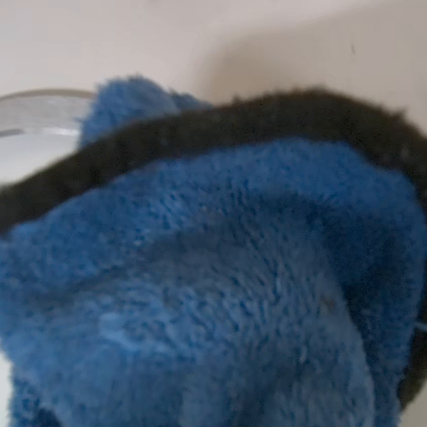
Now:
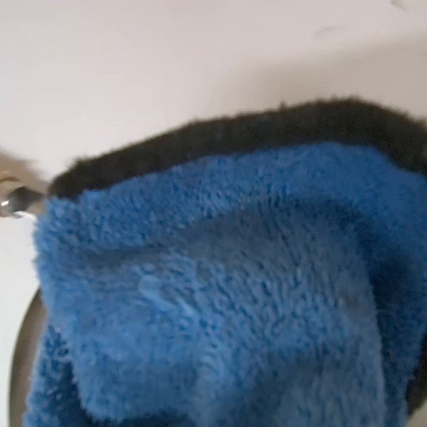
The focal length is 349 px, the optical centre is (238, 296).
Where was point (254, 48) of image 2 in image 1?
[88, 30]
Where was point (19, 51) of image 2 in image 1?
out of view
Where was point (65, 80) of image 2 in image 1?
out of view
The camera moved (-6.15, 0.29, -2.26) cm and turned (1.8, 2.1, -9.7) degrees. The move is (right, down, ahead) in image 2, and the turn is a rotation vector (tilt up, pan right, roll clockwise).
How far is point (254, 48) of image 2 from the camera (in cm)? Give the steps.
Match in image 1: (88, 30)
Lens distortion: small, but non-square pixels can throw off triangulation
Depth by eye ≈ 17.9 cm
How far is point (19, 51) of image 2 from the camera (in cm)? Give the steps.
Match in image 1: out of view, so can't triangulate
Depth by eye ≈ 19.9 cm
